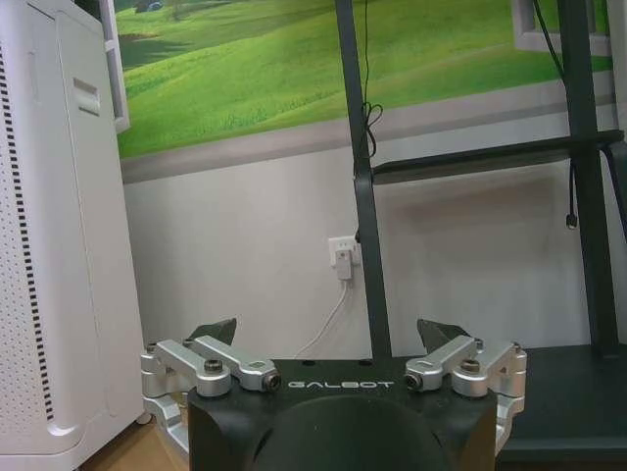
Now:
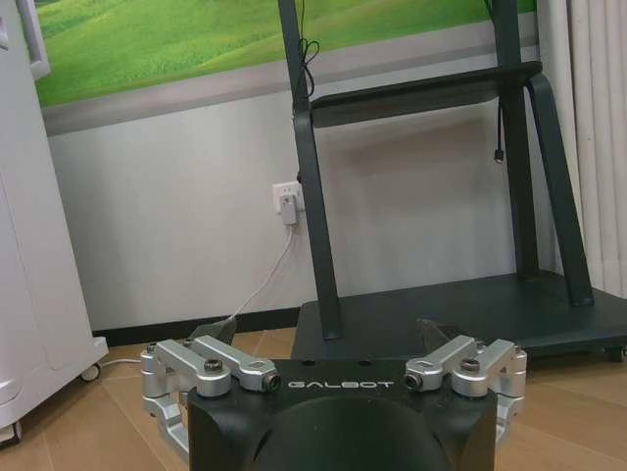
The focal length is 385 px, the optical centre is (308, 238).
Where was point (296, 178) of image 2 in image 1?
[354, 236]
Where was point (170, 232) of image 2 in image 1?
[227, 278]
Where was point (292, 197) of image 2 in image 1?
[348, 252]
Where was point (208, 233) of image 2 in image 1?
[263, 281]
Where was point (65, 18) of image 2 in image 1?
[147, 80]
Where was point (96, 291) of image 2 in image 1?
[154, 331]
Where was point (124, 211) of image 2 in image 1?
[186, 256]
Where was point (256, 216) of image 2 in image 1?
[311, 268]
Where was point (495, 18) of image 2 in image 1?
[566, 80]
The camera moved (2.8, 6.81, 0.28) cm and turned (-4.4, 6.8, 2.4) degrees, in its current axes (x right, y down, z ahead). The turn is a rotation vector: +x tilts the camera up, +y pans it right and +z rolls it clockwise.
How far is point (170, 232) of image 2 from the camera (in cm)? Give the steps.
Match in image 1: (227, 278)
Lens distortion: small
With the camera's turn undone = (227, 278) rotated by (4.4, -6.8, -2.4) degrees = (180, 254)
Parallax in y = 254 - 232 = 22 px
Pixels from centre = 254 - 238 = 16 px
Depth = (focal length * move down - pixels from centre * move ahead) / parallax = (385 * 6.81 - 16 * 0.28) / 22 = (2621.85 - 4.48) / 22 = 2617.37 / 22 = 119.0 cm
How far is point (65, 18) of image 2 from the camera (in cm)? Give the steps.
Match in image 1: (147, 80)
Lens distortion: small
With the camera's turn undone = (147, 80) rotated by (4.4, -6.8, -2.4) degrees = (75, 42)
Parallax in y = 42 - 18 = 24 px
Pixels from centre = 42 - 238 = -196 px
Depth = (focal length * move down - pixels from centre * move ahead) / parallax = (385 * 6.81 - (-196) * 0.28) / 24 = (2621.85 - (-54.88)) / 24 = 2676.73 / 24 = 111.5 cm
